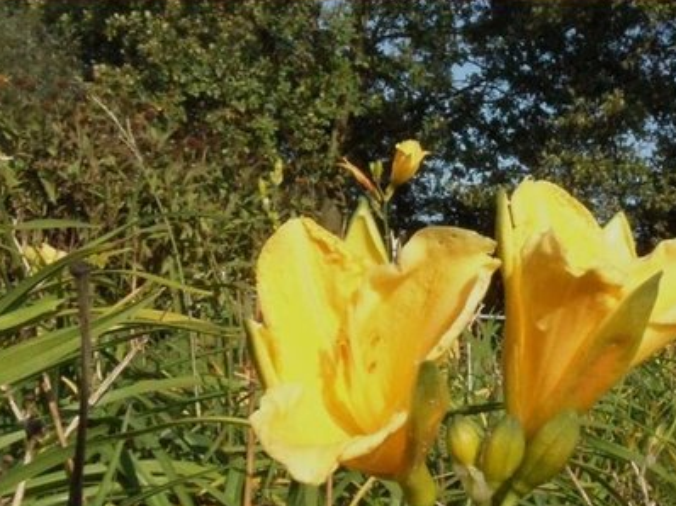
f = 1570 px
Operator: What gripper opening do I need for the yellow petal near (411, 316) in cm?
Robot: I'd estimate 2.6 centimeters.
Operator: Depth reading at the yellow petal near (411, 316) in cm?
Robot: 39.0 centimeters.
